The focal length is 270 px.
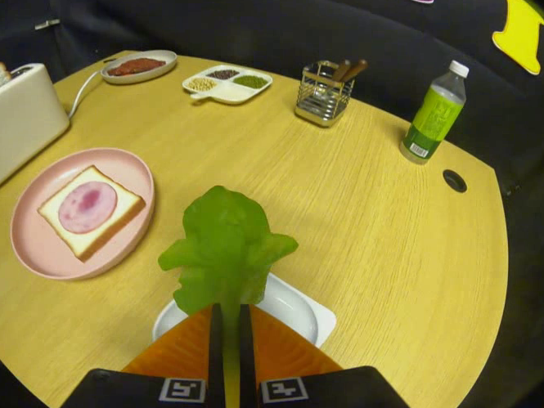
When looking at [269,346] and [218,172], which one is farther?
[218,172]

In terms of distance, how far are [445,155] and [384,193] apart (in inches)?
8.89

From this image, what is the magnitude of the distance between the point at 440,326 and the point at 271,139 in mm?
382

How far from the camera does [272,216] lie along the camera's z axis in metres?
0.315

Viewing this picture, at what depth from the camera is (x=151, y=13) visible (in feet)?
1.776

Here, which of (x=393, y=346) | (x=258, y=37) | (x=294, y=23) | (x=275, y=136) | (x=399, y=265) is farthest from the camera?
(x=258, y=37)

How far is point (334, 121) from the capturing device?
1.432ft

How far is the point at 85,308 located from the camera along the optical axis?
20.8 centimetres

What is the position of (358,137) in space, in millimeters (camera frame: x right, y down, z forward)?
(152, -129, 435)

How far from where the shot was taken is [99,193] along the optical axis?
10.14 inches

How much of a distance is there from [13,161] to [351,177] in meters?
0.537

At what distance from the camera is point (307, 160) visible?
1.255 ft

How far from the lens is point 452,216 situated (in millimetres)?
349

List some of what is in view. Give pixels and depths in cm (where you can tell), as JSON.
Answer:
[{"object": "toaster", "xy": [5, 127]}, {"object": "pink plate", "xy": [82, 213], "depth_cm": 24.0}, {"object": "leafy greens", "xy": [226, 250]}, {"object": "green bottle", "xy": [433, 115], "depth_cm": 33.6}, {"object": "wire caddy", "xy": [324, 95]}, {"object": "white tray", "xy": [306, 316], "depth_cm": 23.5}]

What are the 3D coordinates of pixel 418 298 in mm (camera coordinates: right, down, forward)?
(174, 124, 261)

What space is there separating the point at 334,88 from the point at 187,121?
0.820 ft

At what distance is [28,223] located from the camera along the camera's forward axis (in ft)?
0.766

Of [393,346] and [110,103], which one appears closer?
[393,346]
